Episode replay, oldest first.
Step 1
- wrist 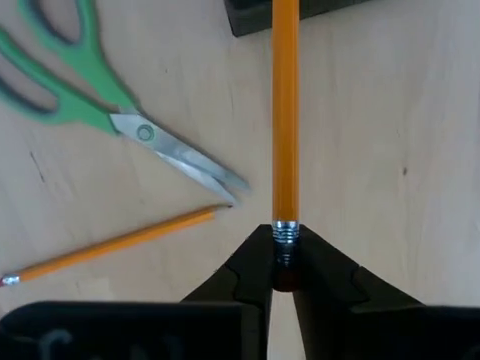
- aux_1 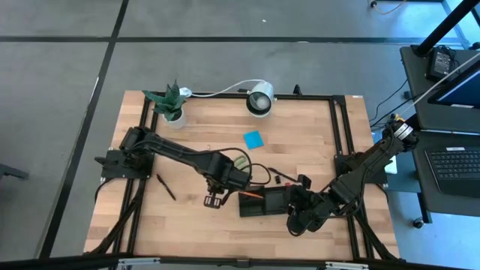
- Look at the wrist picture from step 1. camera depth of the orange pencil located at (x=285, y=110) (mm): 91
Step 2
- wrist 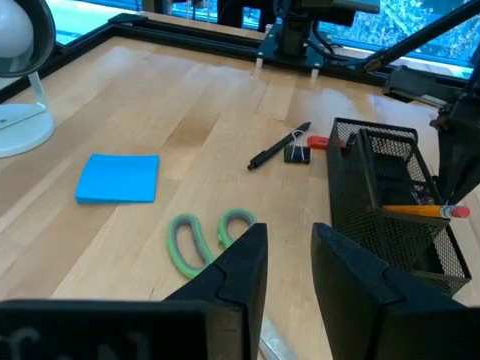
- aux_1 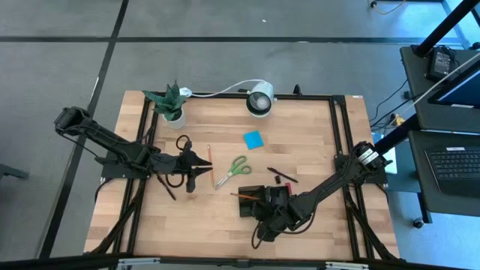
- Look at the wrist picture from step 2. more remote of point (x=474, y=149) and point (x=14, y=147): point (x=14, y=147)
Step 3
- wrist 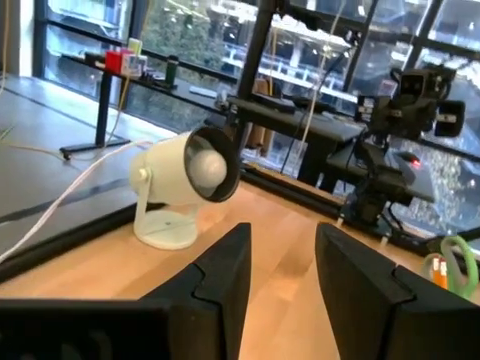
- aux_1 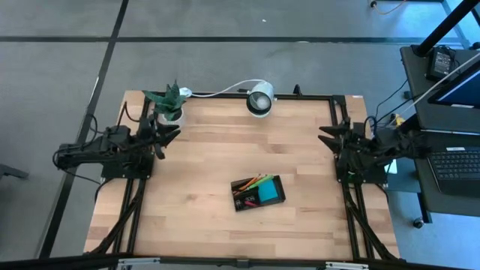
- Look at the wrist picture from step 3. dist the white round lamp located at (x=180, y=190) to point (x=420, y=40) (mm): 2891
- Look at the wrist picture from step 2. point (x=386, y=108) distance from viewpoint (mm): 547
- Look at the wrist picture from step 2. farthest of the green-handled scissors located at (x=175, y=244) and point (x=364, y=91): point (x=364, y=91)
